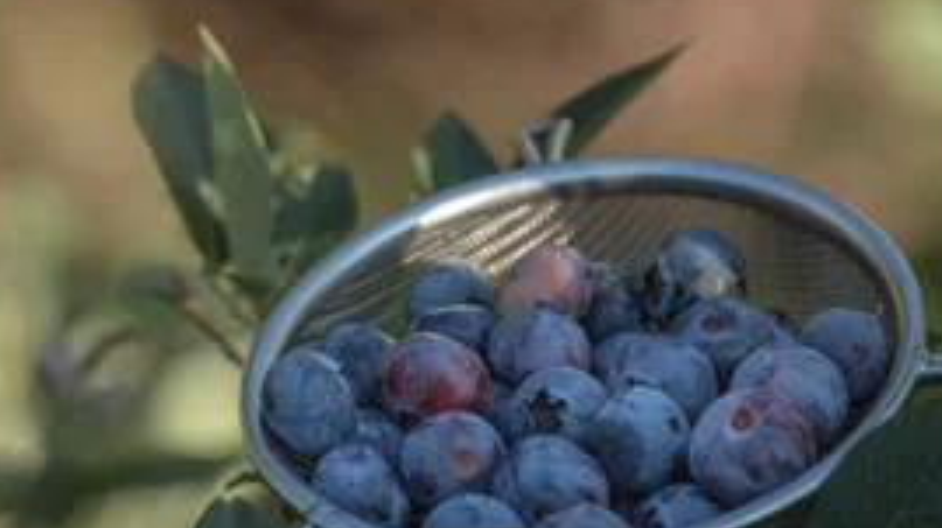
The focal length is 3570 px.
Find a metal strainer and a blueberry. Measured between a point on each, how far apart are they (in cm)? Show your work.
Metal strainer: at (628, 236), depth ≈ 52.9 cm
Blueberry: at (751, 445), depth ≈ 45.5 cm
Difference across the image ≈ 3.5 cm
Depth difference = 52.9 - 45.5 = 7.4 cm
Distance = √(difference across the image² + depth difference²) = √(3.5² + 7.4²) = 8.2 cm
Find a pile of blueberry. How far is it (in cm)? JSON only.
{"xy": [572, 396], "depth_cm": 47.3}
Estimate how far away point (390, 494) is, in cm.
46.7
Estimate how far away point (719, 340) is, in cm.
48.2
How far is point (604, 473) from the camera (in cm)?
46.5
